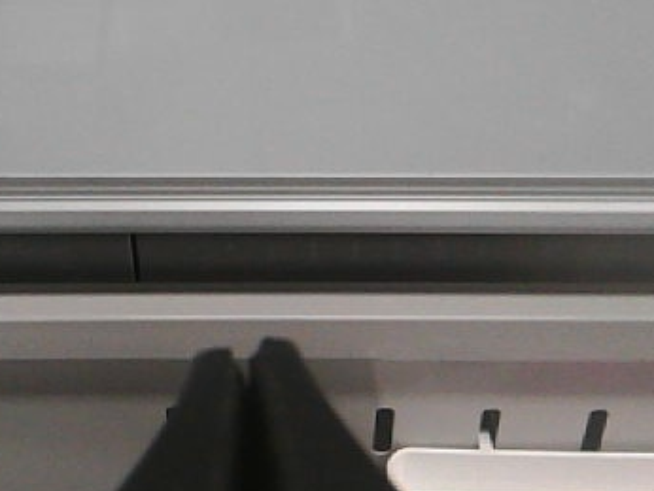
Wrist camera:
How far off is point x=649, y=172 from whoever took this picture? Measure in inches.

12.0

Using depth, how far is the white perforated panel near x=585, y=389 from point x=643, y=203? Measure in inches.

3.5

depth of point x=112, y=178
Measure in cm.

28.8

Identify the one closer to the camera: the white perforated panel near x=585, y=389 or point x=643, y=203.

point x=643, y=203

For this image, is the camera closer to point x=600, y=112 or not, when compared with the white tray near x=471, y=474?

Yes

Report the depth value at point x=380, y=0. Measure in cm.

26.6

